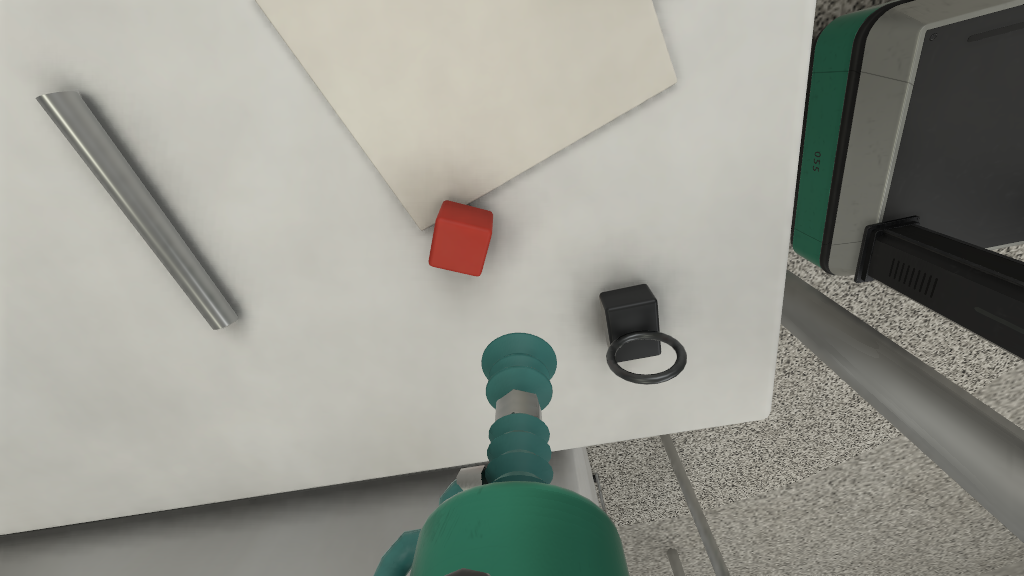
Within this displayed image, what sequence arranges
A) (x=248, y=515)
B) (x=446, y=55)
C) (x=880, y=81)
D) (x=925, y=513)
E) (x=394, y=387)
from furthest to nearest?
(x=925, y=513) → (x=880, y=81) → (x=248, y=515) → (x=394, y=387) → (x=446, y=55)

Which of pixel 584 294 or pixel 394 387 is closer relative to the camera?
pixel 584 294

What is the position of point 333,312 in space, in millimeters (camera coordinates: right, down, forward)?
(-140, 19, 289)

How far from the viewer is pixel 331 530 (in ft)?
1.90

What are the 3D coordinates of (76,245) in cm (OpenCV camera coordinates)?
(-31.3, -3.1, 26.5)

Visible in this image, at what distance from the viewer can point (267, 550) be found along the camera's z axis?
57.5 centimetres

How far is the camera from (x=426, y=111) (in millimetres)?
217

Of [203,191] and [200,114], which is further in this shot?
[203,191]

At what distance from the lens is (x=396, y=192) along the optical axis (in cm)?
24.0

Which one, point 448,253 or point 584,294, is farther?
point 584,294

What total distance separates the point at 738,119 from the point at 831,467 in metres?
1.98

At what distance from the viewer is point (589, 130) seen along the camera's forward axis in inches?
8.69

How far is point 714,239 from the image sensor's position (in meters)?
0.26

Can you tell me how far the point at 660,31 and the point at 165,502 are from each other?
25.12 inches

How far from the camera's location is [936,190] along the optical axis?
2.475 ft

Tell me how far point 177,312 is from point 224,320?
51mm

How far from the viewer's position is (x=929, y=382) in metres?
0.29

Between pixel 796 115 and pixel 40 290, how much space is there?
21.41 inches

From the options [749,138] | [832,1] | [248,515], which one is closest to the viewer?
[749,138]

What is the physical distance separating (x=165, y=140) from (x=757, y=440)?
6.117ft

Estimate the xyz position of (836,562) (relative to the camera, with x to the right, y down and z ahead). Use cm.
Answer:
(166.7, 141.0, 190.0)

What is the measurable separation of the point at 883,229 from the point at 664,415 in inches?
32.07

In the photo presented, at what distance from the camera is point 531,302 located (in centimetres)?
28.2
